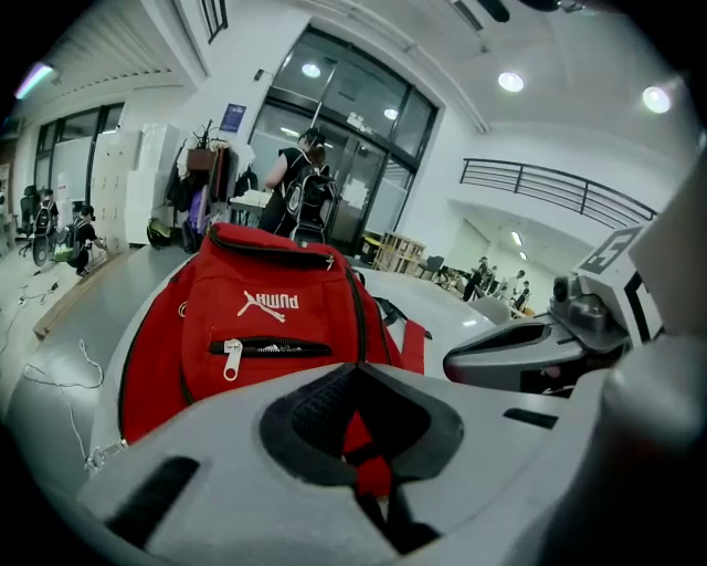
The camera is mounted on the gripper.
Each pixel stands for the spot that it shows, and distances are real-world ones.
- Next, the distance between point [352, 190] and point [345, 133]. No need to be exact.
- 114 cm.
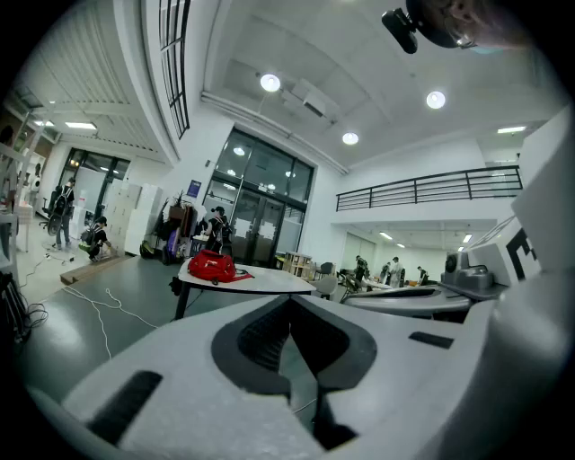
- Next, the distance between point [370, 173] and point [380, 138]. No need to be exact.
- 133 cm.
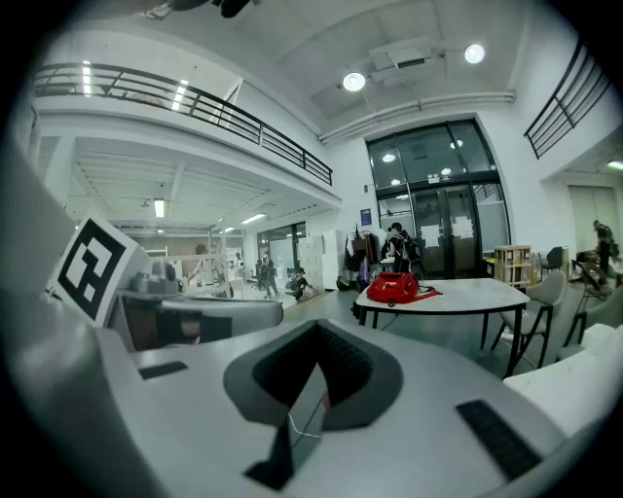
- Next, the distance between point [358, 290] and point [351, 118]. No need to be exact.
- 508 cm.
